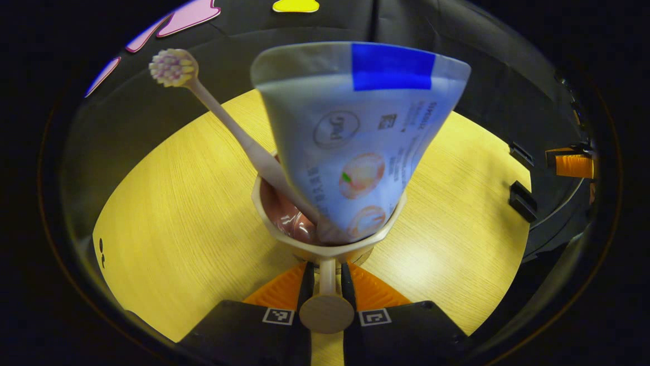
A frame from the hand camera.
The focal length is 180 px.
What is the distance between the camera and the spot at column 390, row 98? Reply in plain English.
The camera sees the spot at column 390, row 98 at a depth of 4.4 centimeters.
How far away from the viewer does the spot at column 210, row 144 sit? Reply in plain English.
From where the picture was taken, the spot at column 210, row 144 is about 27.0 centimeters away.
please estimate depth for the spot at column 242, row 226
Reply in plain English.
From the lens, the spot at column 242, row 226 is about 18.3 centimeters away.
I'd like the distance from the camera to the spot at column 325, row 258. Reply in plain English.
The spot at column 325, row 258 lies at roughly 9.5 centimeters from the camera.
